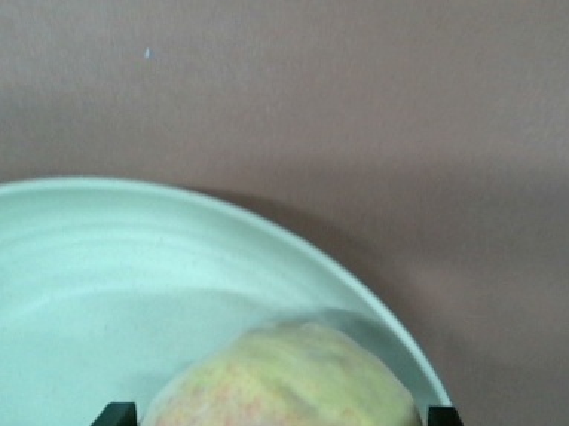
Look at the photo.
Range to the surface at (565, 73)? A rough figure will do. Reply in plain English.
Depth: 17cm.
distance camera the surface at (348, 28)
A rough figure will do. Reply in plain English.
It's about 17cm away.
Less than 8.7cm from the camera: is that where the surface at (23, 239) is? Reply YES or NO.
NO.
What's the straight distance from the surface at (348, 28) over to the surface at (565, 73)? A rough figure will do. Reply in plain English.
It's about 7cm.
